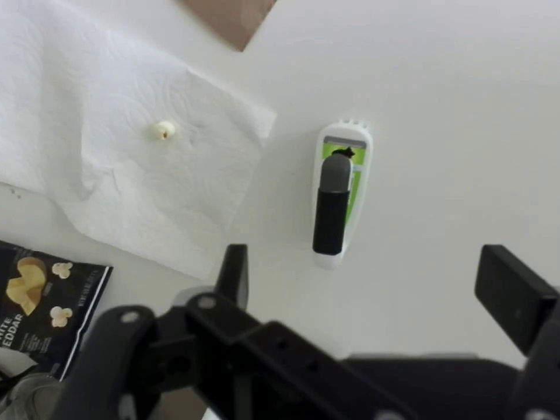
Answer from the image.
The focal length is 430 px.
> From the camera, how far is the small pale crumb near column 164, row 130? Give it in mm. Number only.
342
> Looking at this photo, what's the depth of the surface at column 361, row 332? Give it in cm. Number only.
39.1
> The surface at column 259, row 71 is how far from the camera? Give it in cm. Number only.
31.5
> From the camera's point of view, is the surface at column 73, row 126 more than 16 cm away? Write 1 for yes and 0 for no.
1
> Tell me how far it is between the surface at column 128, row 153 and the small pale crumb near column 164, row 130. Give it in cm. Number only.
4.6
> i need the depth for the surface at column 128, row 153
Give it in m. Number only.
0.365
